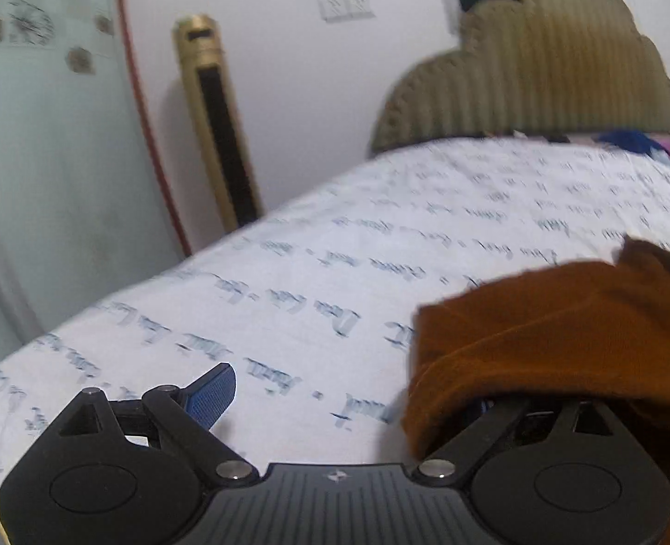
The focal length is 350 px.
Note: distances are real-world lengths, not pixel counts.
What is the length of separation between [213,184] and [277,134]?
1.045ft

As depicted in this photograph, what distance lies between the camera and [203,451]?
64 millimetres

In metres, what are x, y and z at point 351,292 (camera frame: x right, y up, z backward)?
(0.014, -0.016, -0.281)

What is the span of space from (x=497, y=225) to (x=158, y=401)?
35.7 cm

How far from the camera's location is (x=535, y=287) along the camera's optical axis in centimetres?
18.6

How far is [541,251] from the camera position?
29.2 centimetres

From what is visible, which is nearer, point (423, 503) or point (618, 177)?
point (423, 503)

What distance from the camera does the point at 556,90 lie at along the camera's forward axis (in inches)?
41.50

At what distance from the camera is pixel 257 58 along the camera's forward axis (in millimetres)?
986

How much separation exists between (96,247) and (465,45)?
1326mm

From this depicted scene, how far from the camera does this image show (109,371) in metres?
0.227

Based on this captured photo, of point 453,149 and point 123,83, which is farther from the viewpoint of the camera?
point 123,83

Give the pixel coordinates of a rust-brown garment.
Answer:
(572, 328)

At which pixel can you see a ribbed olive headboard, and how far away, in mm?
(549,83), 1040 mm

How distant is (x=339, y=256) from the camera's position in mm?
326

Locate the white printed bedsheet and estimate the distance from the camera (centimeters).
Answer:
[387, 263], 30.8 centimeters

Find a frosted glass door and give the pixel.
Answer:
(40, 161)

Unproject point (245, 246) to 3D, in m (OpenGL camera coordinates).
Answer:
(-0.100, 0.029, -0.376)

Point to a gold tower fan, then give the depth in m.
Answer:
(216, 124), 0.855 m

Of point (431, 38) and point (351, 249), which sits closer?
point (351, 249)

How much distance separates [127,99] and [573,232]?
1.239 metres

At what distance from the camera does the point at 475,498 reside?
1.89 inches
